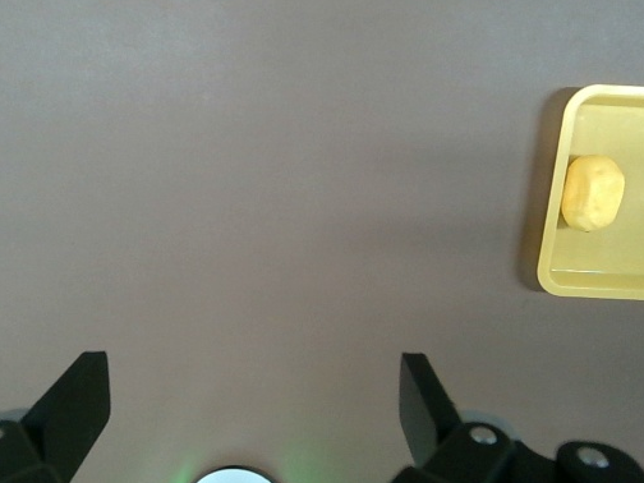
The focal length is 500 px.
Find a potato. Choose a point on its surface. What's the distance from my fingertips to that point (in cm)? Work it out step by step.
Where the fingertips would meet: pixel (255, 385), depth ≈ 16.4 cm
Potato: pixel (596, 183), depth ≈ 57.8 cm
Ahead = object depth - fingertip depth = 57.8 - 16.4 = 41.4 cm
Right of the fingertips ≈ 37.5 cm
Down from the fingertips ≈ -8.0 cm
Distance = √(ahead² + right² + down²) = √(41.4² + 37.5² + (-8.0)²) = 56.4 cm
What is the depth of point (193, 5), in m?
0.587
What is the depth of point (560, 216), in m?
0.628
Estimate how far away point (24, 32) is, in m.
0.599
